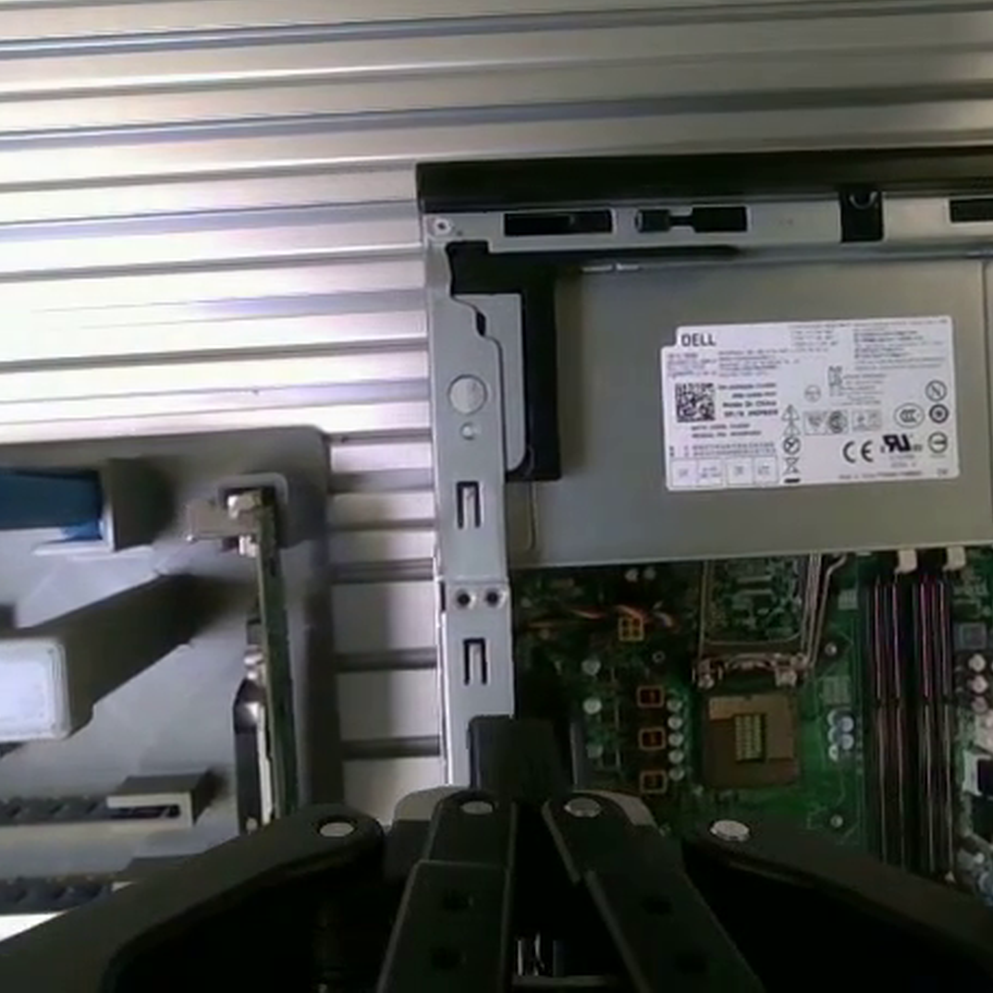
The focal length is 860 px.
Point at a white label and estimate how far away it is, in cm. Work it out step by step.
Position in the image: (776, 403)
Endpoints: (665, 409), (954, 397)
Size in the image = sqrt((954 - 665)^2 + (409 - 397)^2) = 289 px
Physical size ≈ 7.7 cm
Depth = focal length * physical size / size in the image = 860 * 7.7 / 289 = 22.9 cm
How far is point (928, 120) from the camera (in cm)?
37.1
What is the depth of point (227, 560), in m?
0.37
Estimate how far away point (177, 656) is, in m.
0.37
